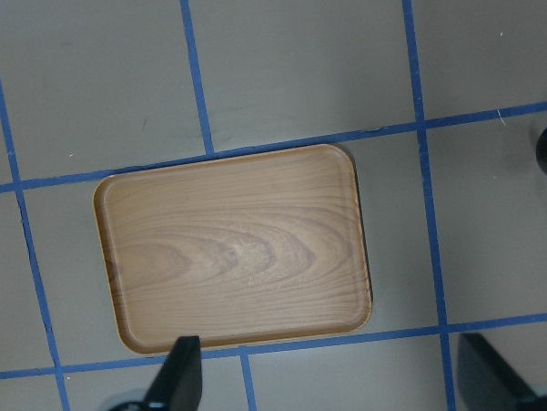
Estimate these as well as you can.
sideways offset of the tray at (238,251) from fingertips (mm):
79 left
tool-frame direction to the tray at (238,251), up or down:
down
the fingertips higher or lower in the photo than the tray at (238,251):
lower
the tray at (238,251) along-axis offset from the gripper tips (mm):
338
